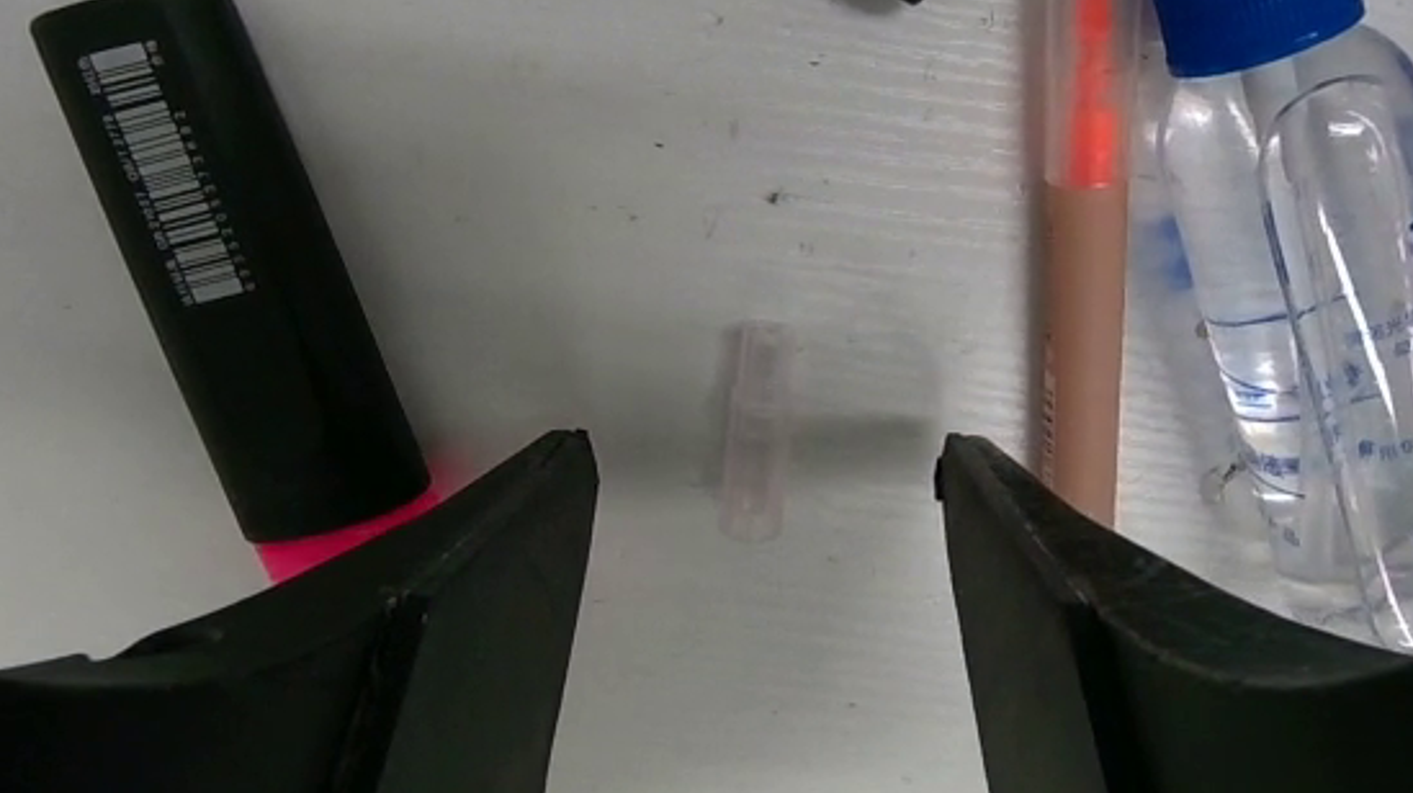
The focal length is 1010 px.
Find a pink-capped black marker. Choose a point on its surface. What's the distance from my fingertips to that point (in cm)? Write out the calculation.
Where the fingertips would meet: pixel (765, 454), depth ≈ 14.9 cm
Pink-capped black marker: pixel (184, 137), depth ≈ 12.3 cm
Forward = object depth - fingertip depth = 12.3 - 14.9 = -2.6 cm
Right of the fingertips ≈ -7.1 cm
Down from the fingertips ≈ -4.2 cm
Straight-line distance = √(forward² + right² + down²) = √((-2.6)² + (-7.1)² + (-4.2)²) = 8.6 cm
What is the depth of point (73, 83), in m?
0.122
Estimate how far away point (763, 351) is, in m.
0.151
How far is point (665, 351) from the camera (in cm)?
15.0
